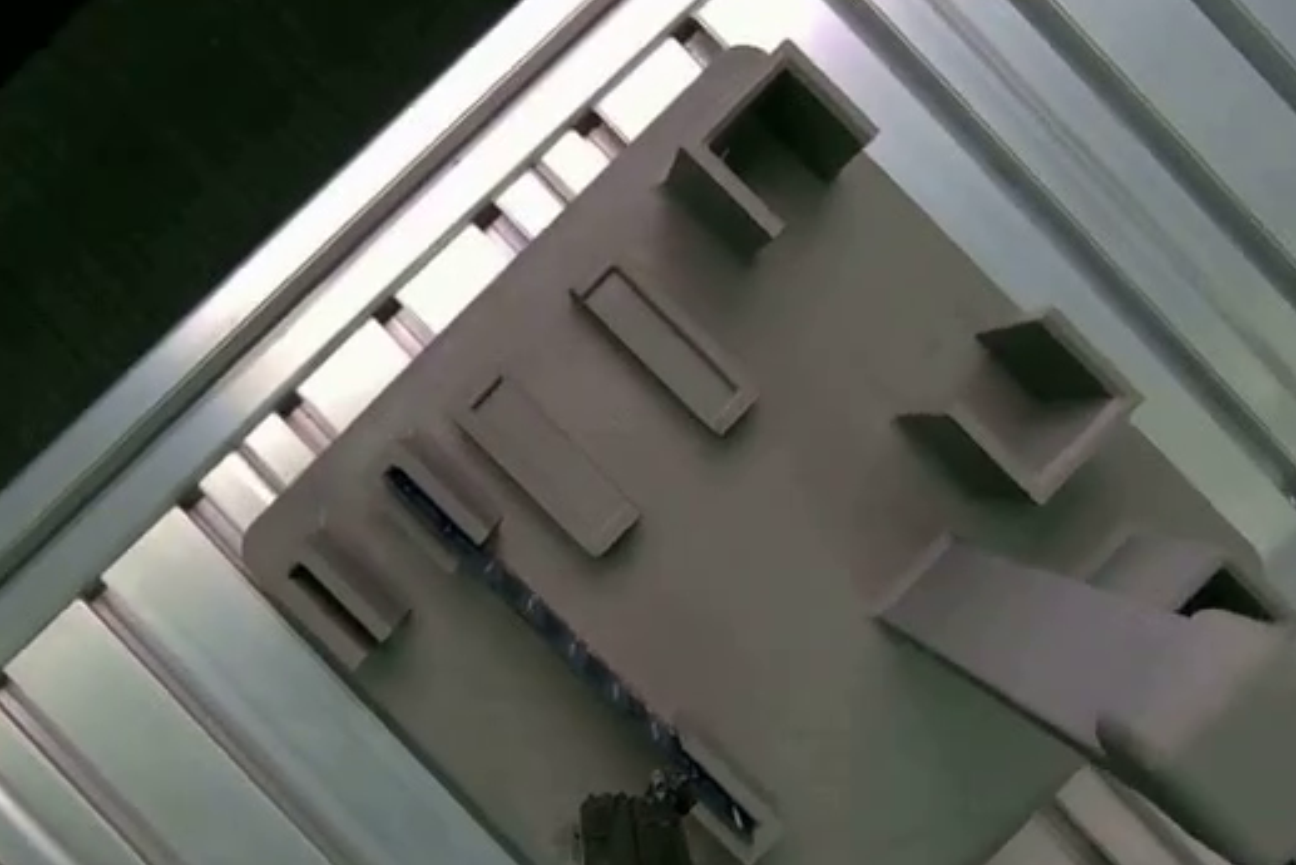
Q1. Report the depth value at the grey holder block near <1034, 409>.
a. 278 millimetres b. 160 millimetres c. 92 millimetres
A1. a

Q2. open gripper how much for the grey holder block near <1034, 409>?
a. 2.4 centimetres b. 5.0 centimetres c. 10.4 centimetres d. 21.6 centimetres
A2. b

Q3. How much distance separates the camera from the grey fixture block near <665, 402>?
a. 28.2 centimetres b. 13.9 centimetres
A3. a

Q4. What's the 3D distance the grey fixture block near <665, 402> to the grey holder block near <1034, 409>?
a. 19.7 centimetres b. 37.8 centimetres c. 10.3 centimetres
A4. c

